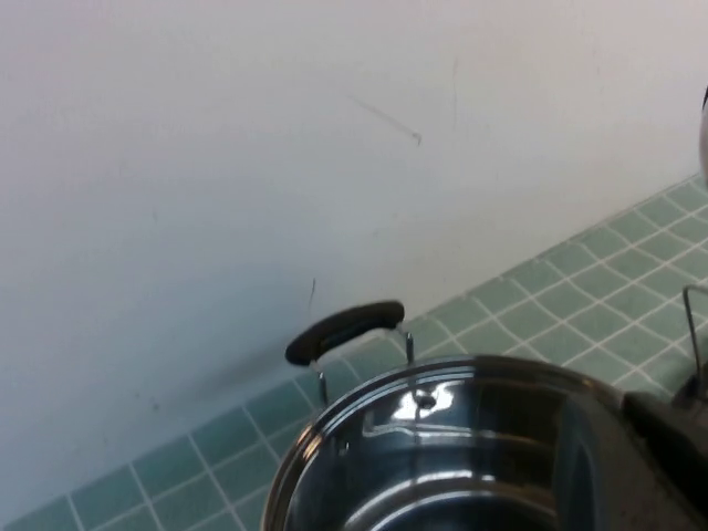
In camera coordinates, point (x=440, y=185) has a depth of 59.0 cm.
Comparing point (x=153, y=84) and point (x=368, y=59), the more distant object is point (x=368, y=59).
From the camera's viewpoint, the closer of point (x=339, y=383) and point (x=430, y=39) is point (x=430, y=39).
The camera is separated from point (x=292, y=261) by 54.1 cm.
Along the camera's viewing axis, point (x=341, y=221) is 54.8 cm out.
